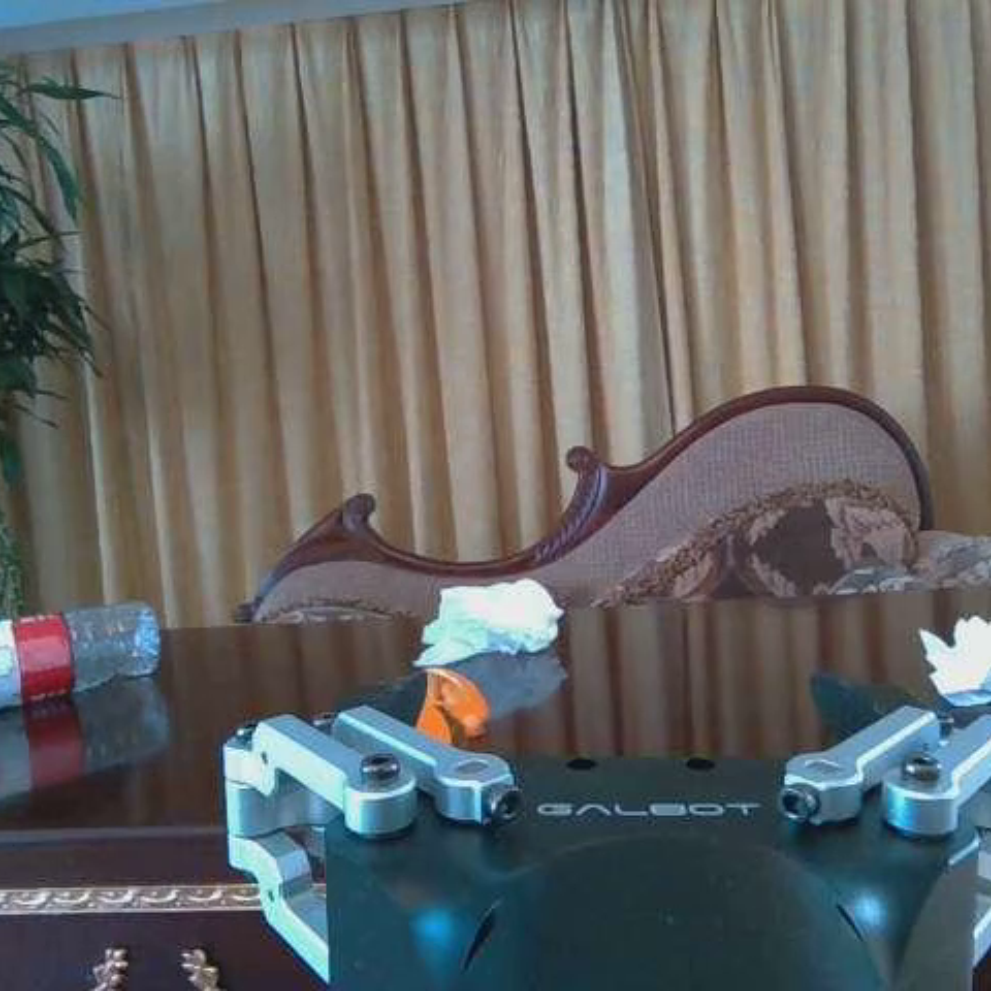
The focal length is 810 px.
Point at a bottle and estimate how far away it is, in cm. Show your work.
Position in the image: (42, 655)
Endpoints: (33, 617), (48, 696)
Size in the image = sqrt((48 - 33)**2 + (696 - 617)**2) = 80 px
True size ~ 5.7 cm
Depth = focal length * true size / size in the image = 810 * 5.7 / 80 = 57.7 cm
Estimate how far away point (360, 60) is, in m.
2.466
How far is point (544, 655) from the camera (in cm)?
60.7
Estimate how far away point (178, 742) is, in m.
0.472
